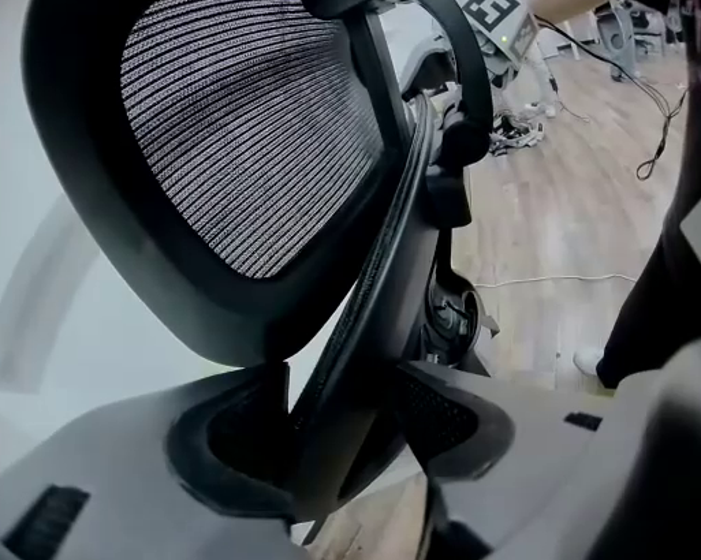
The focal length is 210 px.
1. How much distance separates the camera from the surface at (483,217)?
about 114.2cm
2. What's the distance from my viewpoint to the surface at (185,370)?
about 58.7cm
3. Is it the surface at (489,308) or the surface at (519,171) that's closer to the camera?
the surface at (489,308)
